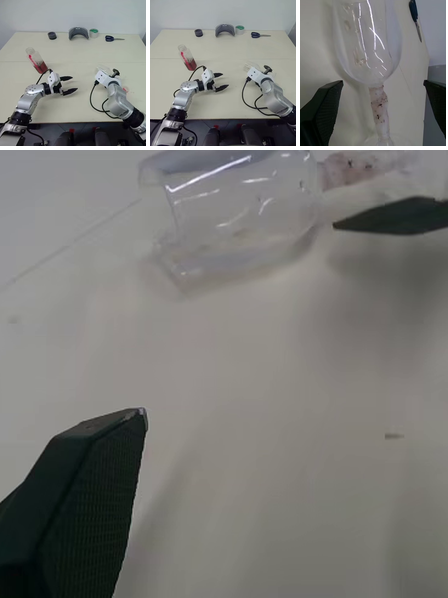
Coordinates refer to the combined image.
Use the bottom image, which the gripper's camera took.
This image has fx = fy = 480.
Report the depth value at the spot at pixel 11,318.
Roughly 24.7 centimetres.
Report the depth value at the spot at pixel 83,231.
Roughly 31.7 centimetres.
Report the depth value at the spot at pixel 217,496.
Roughly 15.2 centimetres.
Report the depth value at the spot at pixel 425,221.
Roughly 21.7 centimetres.
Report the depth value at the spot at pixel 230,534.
Roughly 14.1 centimetres.
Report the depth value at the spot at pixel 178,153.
Roughly 25.7 centimetres.
